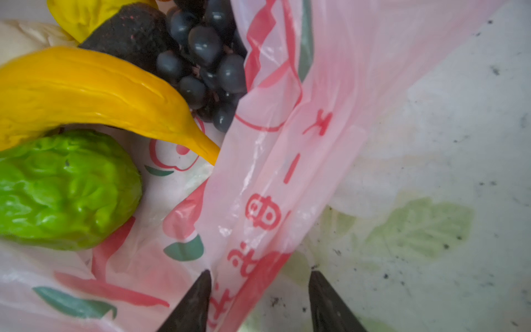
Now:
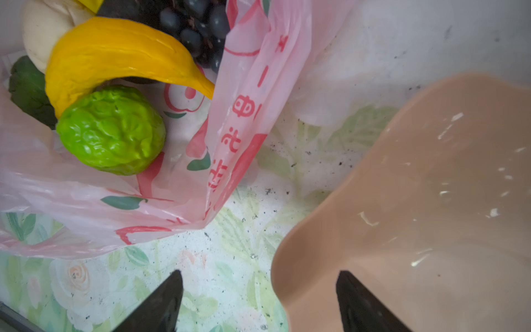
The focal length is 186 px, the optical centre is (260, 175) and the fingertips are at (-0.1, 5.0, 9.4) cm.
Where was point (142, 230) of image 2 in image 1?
out of view
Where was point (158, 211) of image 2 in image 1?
out of view
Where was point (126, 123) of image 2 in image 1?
[76, 187]
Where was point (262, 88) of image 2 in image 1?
[291, 186]
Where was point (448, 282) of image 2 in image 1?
out of view
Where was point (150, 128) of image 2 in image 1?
[115, 193]
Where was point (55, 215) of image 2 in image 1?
out of view
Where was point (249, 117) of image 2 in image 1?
[271, 231]
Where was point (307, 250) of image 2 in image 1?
out of view
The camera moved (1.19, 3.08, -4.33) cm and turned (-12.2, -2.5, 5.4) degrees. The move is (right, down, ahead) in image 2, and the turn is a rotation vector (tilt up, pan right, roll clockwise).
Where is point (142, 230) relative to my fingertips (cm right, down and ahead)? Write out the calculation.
In image 1: out of view, so can't triangulate
Depth by eye ~ 12.3 cm
Right of the camera ~ -7.8 cm
Down from the camera ~ 3.3 cm
Offset = (right, down, depth) - fingertips = (-7.8, 3.3, 12.3) - (-0.1, 5.0, 9.4) = (-7.7, -1.7, 2.9) cm
Is that point where the fingertips would close? no
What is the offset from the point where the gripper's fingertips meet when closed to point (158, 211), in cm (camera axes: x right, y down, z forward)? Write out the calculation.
In image 1: out of view, so can't triangulate
Depth by eye ~ 12.3 cm
Right of the camera ~ -6.7 cm
Down from the camera ~ 2.2 cm
Offset = (right, down, depth) - fingertips = (-6.7, 2.2, 12.3) - (-0.1, 5.0, 9.4) = (-6.6, -2.8, 2.9) cm
Is that point where the fingertips would close? no
